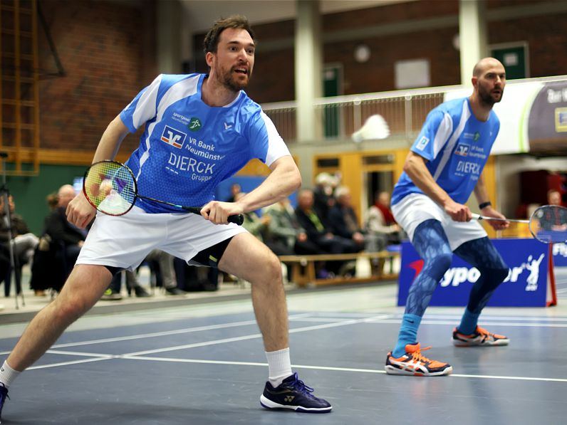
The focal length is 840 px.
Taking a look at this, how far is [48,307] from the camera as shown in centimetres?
369

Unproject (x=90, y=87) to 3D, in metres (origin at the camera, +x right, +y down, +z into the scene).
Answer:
(-5.48, -3.53, 23.63)

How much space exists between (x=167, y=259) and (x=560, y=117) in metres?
9.80

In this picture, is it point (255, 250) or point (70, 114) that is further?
point (70, 114)

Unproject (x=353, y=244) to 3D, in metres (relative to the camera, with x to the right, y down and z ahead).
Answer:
(1.18, 0.54, 14.09)

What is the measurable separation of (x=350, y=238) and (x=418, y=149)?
9.04 meters

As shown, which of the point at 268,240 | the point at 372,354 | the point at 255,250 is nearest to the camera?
the point at 255,250

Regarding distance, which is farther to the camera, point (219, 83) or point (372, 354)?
point (372, 354)

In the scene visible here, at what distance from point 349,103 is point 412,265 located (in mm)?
15449

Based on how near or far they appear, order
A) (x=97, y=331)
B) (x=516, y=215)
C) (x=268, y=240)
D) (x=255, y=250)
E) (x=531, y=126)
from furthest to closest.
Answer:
(x=516, y=215), (x=531, y=126), (x=268, y=240), (x=97, y=331), (x=255, y=250)

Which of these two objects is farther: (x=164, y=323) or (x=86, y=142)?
(x=86, y=142)

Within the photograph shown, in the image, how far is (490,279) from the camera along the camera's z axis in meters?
5.87

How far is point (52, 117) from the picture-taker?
22.6 metres

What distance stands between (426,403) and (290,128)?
72.4 ft

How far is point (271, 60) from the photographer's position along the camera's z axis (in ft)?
93.9

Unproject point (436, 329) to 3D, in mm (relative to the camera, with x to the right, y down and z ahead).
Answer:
(1336, 1028, 7316)

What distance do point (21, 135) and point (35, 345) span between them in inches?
742

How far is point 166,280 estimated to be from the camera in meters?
11.5

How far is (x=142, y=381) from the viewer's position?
471 centimetres

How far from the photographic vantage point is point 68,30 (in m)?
23.1

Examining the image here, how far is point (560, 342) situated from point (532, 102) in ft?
39.8

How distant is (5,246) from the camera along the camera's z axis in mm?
11080

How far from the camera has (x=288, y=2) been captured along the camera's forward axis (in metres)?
25.0
